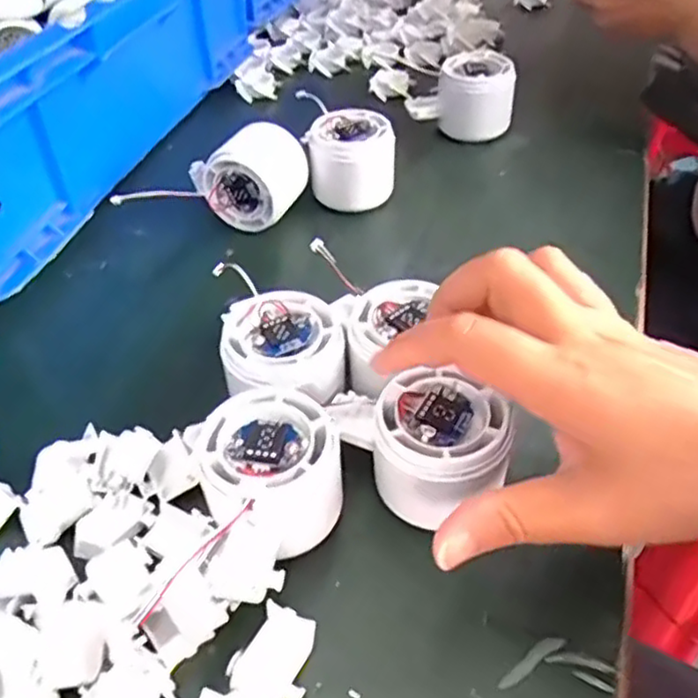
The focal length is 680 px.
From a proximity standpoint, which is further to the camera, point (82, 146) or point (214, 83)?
point (214, 83)

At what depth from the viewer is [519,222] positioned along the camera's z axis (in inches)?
18.75

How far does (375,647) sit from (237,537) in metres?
0.069

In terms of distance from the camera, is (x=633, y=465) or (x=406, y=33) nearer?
(x=633, y=465)

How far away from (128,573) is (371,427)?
0.119m

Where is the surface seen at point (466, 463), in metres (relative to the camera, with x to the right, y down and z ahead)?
(0.046, 0.045, 0.266)

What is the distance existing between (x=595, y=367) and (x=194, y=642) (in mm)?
185

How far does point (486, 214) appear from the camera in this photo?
48.1 cm

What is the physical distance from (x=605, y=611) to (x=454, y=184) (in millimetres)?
329

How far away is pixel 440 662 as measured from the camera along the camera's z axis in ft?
0.863

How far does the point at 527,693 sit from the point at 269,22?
668 mm

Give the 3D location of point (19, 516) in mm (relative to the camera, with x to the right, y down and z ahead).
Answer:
(-148, 75, 306)

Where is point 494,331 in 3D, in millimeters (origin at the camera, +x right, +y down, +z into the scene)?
(52, -6, 242)

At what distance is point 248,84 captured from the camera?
0.612 m

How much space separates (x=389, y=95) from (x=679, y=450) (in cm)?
46.9

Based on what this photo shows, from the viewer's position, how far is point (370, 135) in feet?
1.504

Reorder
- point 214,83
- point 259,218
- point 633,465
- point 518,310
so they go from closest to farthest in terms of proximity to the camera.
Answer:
1. point 633,465
2. point 518,310
3. point 259,218
4. point 214,83

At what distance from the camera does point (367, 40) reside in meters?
0.670

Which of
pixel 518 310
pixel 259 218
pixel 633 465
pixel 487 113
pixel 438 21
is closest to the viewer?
pixel 633 465

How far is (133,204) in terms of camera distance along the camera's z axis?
1.536 feet

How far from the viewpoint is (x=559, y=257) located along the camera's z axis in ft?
0.875

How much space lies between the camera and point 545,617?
0.920 ft

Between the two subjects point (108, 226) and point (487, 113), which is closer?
point (108, 226)
